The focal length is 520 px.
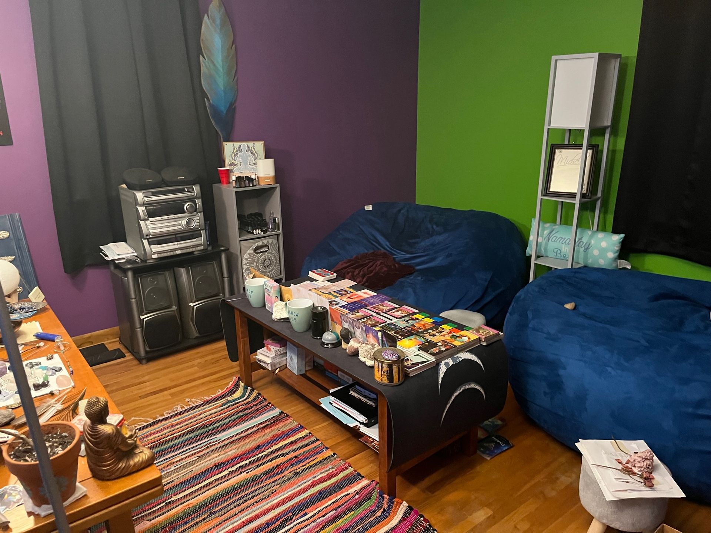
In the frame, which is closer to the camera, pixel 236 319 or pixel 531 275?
pixel 236 319

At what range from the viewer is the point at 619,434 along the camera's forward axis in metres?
1.97

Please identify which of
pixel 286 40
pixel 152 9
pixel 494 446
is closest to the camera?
pixel 494 446

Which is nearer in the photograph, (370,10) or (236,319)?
(236,319)

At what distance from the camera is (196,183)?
3.32 meters

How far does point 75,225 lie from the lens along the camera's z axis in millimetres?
3166

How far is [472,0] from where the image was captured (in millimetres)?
3977

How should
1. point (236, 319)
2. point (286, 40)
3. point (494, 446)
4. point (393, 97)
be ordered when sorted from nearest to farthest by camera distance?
point (494, 446) → point (236, 319) → point (286, 40) → point (393, 97)

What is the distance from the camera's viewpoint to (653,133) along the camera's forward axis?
3039 mm

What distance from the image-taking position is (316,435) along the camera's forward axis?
7.81ft

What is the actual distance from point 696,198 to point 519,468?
191 cm

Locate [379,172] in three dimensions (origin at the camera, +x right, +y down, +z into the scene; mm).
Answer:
(215, -832, 4586)

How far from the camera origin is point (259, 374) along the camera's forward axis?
2971 millimetres

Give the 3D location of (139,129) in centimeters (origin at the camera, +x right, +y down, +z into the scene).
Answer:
(-137, -87, 326)

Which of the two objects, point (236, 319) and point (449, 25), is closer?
point (236, 319)

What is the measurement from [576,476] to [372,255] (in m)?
1.92

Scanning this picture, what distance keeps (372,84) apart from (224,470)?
10.9 ft

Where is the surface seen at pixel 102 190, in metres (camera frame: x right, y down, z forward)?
(-1.57, -0.47, 3.20)

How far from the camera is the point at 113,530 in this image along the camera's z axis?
3.90 feet

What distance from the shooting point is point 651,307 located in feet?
8.12

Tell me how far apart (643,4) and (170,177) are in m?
2.96

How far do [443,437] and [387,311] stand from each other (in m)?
0.59

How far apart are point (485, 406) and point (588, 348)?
1.65 ft
